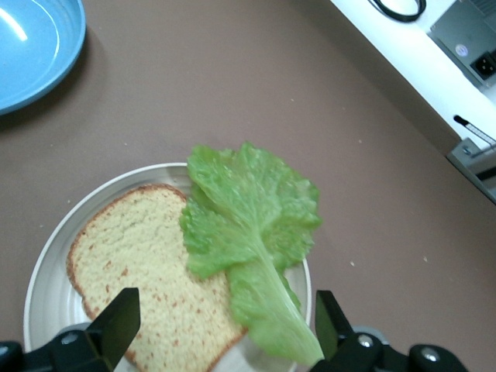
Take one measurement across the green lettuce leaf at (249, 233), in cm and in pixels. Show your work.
Real size ≈ 15.5 cm
Opposite edges: (248, 142), (252, 339)
Size in the image = sqrt((252 - 248)^2 + (339 - 142)^2) = 197 px
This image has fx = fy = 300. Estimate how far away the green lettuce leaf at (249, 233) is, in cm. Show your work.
Distance from the camera = focal length * real size / size in the image = 300 * 15.5 / 197 = 23.6 cm
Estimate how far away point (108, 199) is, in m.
0.23
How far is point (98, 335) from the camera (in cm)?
11.3
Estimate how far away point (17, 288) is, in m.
0.22
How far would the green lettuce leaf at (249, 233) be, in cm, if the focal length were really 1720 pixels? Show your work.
Distance from the camera = focal length * real size / size in the image = 1720 * 15.5 / 197 = 135.3 cm
